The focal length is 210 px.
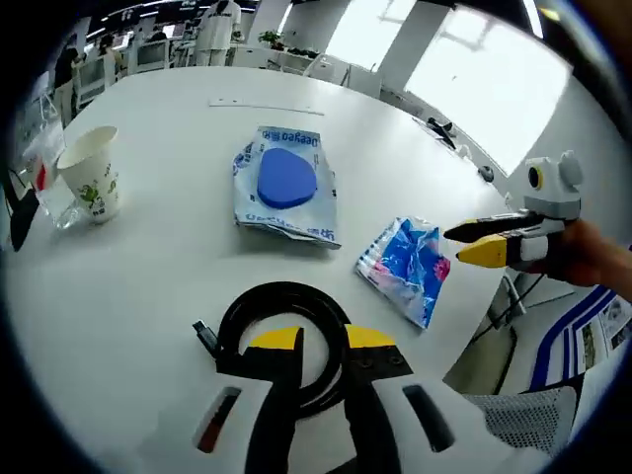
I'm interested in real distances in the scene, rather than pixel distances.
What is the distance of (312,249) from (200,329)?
0.419ft

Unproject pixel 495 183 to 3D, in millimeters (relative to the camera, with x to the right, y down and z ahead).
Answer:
(1837, -563, 1611)

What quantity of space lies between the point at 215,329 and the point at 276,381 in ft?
0.30

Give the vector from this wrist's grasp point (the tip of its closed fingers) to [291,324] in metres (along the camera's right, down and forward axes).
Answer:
(-0.022, 0.019, 0.028)

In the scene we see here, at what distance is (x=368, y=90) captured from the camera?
4.347ft

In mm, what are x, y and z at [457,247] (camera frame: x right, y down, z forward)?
(246, 21, 325)

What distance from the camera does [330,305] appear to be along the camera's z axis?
16.2 centimetres

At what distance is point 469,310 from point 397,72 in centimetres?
319.6

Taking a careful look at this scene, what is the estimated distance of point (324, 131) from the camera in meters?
0.40

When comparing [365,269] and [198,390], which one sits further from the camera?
[365,269]

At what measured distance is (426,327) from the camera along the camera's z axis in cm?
18.7

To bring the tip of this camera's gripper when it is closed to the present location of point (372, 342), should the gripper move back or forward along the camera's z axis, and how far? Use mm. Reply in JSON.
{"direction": "back", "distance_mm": 41}

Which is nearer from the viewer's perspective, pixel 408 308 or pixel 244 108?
pixel 408 308

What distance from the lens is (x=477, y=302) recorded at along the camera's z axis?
257 mm

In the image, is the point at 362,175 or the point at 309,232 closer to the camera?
the point at 309,232

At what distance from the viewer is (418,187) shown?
1.332 feet

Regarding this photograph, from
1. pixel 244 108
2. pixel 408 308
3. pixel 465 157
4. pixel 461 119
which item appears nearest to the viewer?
pixel 408 308

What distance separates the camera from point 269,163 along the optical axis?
24.6 cm

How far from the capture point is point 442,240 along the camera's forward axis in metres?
0.32

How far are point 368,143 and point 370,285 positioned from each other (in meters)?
0.37

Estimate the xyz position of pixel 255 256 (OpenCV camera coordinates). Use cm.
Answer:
(-6.0, 1.8, 17.7)

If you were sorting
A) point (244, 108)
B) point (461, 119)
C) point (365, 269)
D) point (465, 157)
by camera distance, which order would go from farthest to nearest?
point (461, 119), point (465, 157), point (244, 108), point (365, 269)

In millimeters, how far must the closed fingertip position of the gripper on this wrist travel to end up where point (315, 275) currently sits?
66

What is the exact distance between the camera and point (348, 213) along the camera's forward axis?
25.9 cm

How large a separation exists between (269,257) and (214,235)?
5.5 cm

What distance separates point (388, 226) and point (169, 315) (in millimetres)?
267

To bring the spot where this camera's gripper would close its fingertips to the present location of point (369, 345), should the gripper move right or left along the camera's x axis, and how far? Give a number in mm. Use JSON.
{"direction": "right", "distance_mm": 23}
